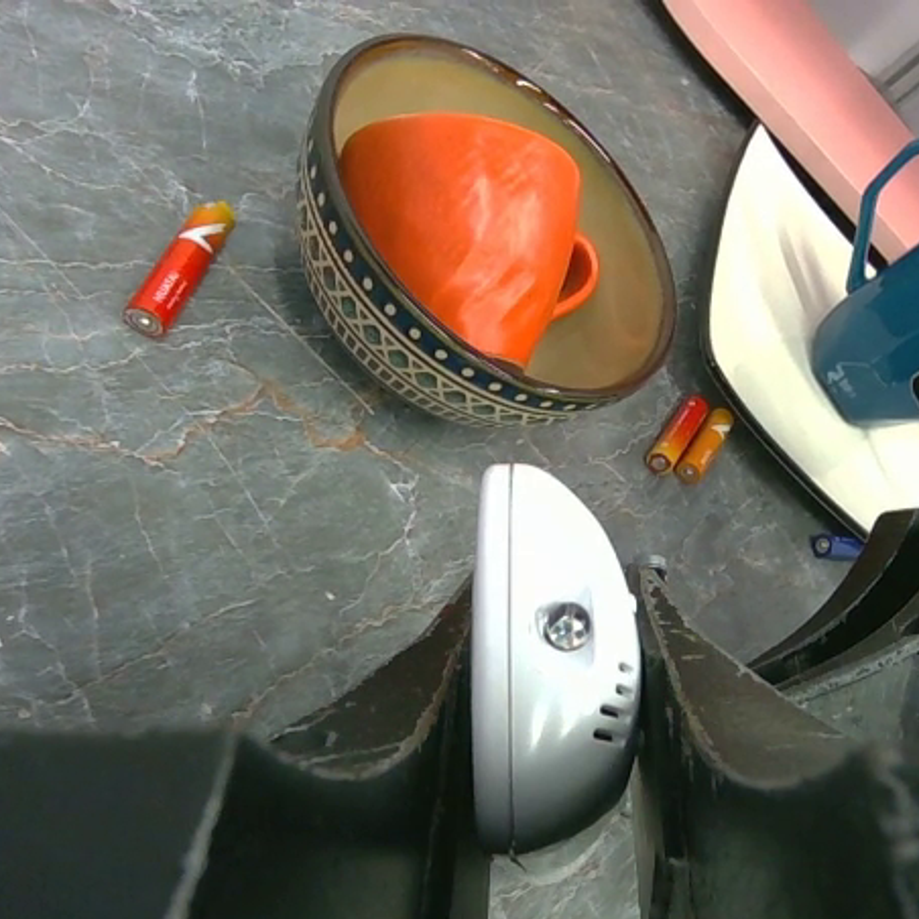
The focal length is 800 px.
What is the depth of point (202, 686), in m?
0.172
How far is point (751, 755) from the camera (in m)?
0.071
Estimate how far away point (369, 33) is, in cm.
29.4
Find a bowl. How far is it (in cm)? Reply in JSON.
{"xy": [600, 350], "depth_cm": 23.7}
